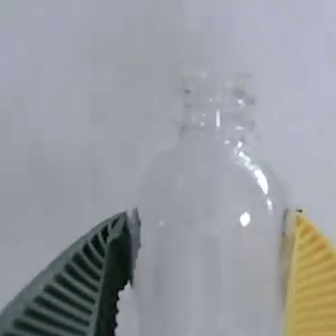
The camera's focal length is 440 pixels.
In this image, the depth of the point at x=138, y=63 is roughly 10.6 inches.
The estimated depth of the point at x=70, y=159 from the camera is 10.1 inches.
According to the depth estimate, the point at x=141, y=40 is 10.7 inches from the camera.
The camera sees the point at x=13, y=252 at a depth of 9.8 inches.
